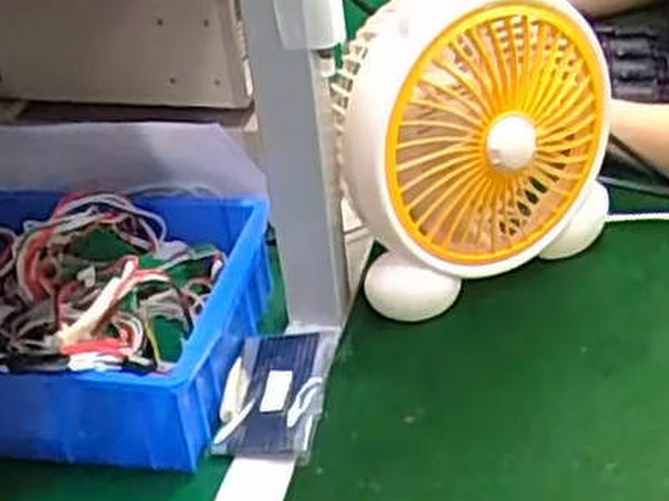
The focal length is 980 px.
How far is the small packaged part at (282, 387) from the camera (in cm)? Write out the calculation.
Endpoints: (287, 332), (259, 458)
Real span ≈ 8.8 cm
Apparent span = sqrt((287 - 259)^2 + (458 - 332)^2) = 129 px
Depth = focal length * real span / apparent span = 980 * 8.8 / 129 = 66.9 cm
